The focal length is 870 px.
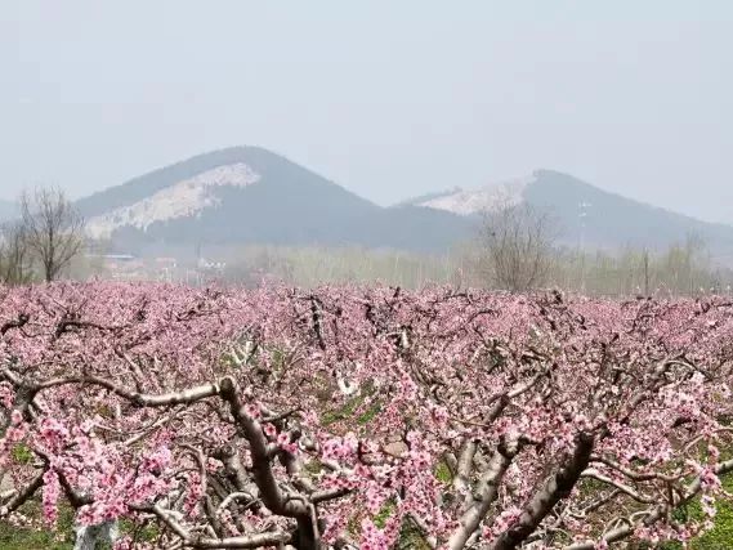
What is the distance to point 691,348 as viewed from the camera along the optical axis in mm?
18287

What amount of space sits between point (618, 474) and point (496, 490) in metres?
1.03

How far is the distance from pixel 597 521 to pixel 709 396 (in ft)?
7.87

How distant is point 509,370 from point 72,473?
5.99 metres

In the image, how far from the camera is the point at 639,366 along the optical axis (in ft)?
34.6

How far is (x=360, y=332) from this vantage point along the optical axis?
22938 millimetres

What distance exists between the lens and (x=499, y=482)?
5.84 meters

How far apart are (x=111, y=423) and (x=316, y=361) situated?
8.21 m

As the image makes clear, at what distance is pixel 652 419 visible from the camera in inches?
251

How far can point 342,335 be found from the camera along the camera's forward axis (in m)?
24.6

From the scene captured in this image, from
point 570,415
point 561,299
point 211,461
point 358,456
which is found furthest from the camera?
point 561,299

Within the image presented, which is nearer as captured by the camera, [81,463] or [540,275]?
[81,463]

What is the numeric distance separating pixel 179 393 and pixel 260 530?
8.30 feet

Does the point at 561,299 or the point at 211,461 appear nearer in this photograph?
the point at 211,461

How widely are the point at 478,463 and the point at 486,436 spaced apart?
2421mm

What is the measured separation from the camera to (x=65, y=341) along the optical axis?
1530 centimetres

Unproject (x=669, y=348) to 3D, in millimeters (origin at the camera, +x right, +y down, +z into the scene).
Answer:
(6595, 1600, 18819)

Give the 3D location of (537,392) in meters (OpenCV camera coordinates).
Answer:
(1.56, 1.07, 7.89)

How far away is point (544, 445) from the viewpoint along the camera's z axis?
5.58 m

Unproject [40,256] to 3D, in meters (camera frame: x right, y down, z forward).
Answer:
(-22.25, -1.23, 59.15)

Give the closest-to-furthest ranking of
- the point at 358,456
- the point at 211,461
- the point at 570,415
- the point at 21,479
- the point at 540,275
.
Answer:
the point at 358,456 < the point at 570,415 < the point at 211,461 < the point at 21,479 < the point at 540,275

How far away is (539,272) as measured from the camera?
6027 centimetres

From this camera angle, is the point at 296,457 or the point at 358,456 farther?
the point at 296,457
